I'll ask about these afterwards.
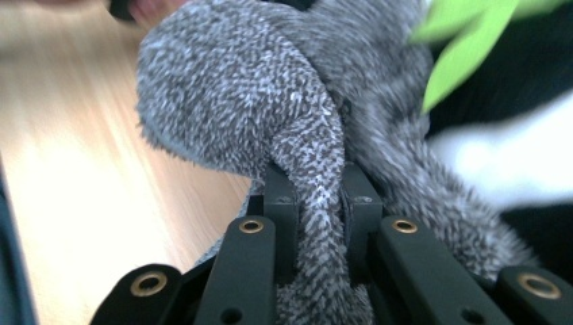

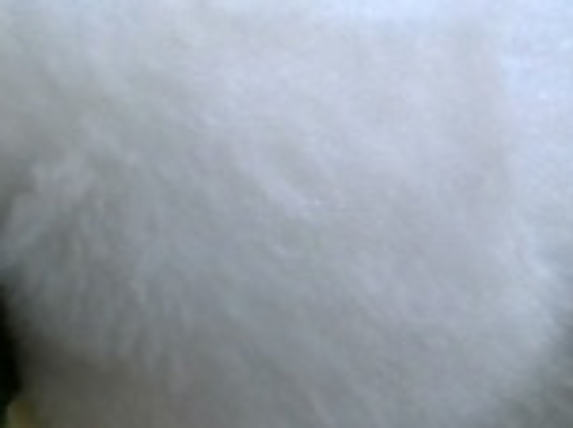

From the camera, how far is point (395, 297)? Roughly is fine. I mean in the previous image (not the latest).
6cm
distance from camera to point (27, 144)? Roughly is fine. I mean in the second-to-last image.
22cm
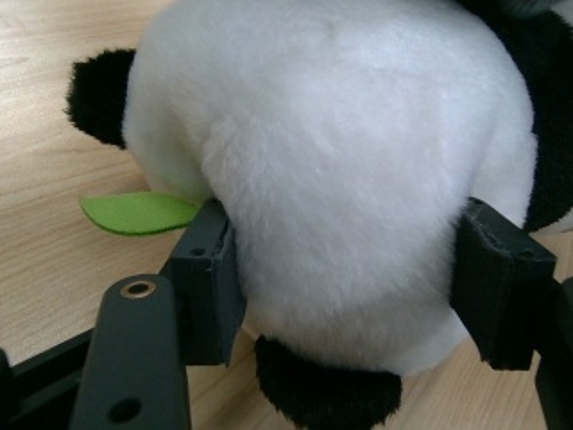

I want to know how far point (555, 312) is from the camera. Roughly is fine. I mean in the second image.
9cm
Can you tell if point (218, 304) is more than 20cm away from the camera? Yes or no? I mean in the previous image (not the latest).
No
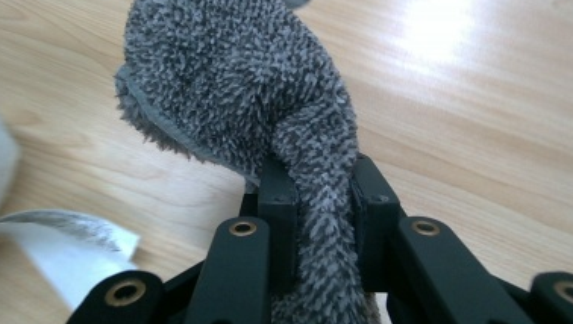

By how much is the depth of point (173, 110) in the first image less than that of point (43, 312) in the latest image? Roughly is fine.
5cm
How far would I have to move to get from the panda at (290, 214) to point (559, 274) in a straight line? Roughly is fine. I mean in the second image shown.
3cm
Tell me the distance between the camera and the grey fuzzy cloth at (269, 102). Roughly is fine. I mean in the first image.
9cm
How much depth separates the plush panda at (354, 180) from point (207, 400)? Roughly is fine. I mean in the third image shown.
5cm
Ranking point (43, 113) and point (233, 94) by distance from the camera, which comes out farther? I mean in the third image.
Point (43, 113)
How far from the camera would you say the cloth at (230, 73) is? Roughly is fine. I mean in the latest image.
9cm
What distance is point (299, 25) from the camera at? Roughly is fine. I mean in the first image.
10cm
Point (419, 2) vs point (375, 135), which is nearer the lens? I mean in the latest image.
Point (375, 135)
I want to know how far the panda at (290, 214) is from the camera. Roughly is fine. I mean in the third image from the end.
9cm
